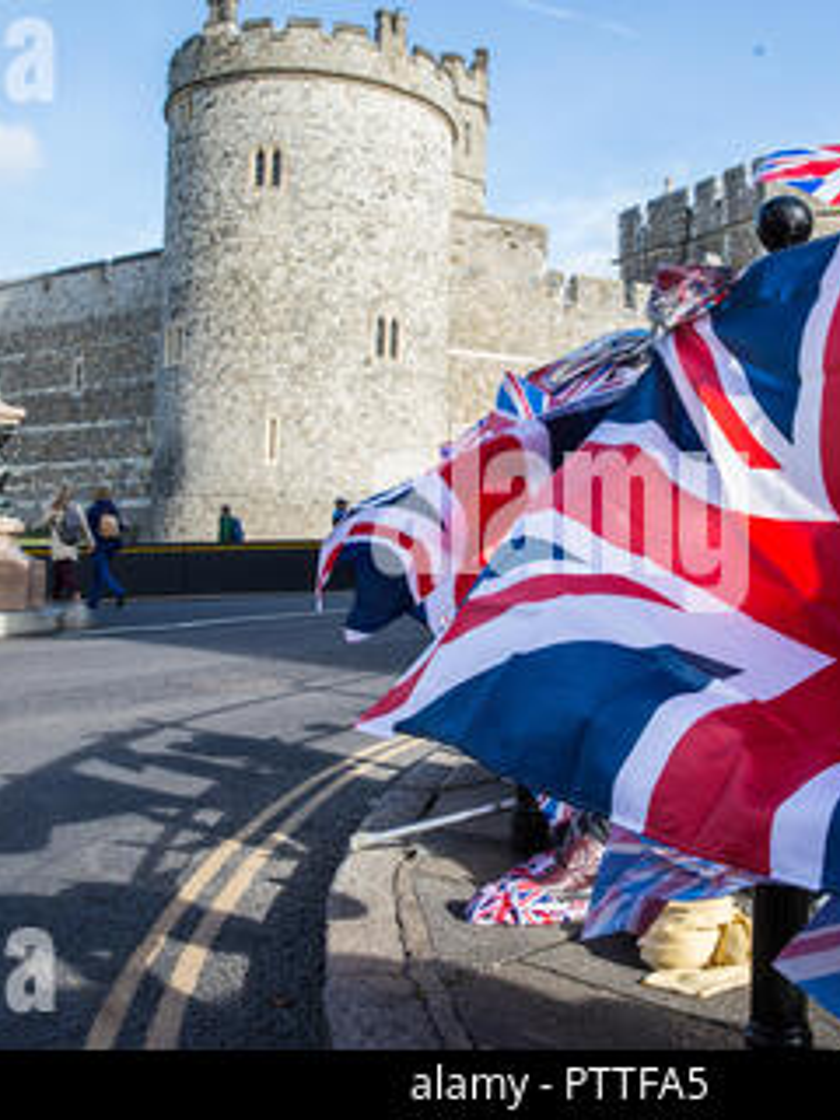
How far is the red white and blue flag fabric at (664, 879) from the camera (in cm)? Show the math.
Opposite edges: (591, 885), (753, 885)
Physical span ≈ 35.0 cm
Apparent span = 753 - 591 = 162 px
Focal length ≈ 1080 px
Distance from the camera = focal length · physical span / apparent span = 1080 · 35.0 / 162 = 233.3 cm
